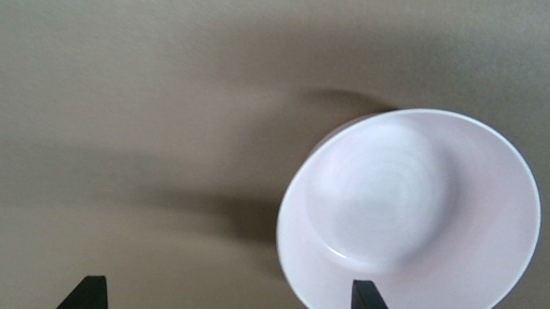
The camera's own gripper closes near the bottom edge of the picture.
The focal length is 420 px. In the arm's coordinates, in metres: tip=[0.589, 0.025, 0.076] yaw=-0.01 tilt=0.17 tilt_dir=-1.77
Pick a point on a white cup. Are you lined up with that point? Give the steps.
White cup: at (415, 201)
Spot straight below the gripper: (242, 218)
Offset right in the image ≈ 0.099 m
Offset up in the image ≈ 0.011 m
Image right, in the arm's axes = (cos(yaw), sin(yaw)) = (cos(-0.01), sin(-0.01)) = (1.000, -0.010)
Image up, in the arm's axes = (-sin(yaw), cos(yaw)) = (0.010, 1.000)
Move = offset right · image right + offset up · image up = 0.099 · (1.000, -0.010) + 0.011 · (0.010, 1.000) = (0.099, 0.010) m
Target = tip + move = (0.589, 0.025) + (0.099, 0.010) = (0.688, 0.035) m
Distance to move = √(0.099² + 0.010²) = 0.100 m
Lined up (within 0.02 m)? 0.100 ≥ 0.02, so no
